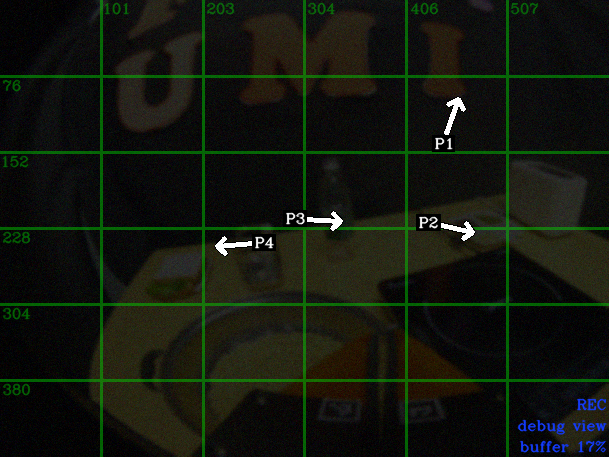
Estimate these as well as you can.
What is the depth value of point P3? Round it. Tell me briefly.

The depth is 20 in.

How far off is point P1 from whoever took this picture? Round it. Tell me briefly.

The depth is 24 in.

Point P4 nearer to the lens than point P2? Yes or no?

no

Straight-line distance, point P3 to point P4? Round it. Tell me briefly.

I'd say 15 in.

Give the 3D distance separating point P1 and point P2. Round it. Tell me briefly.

I'd say 20 in.

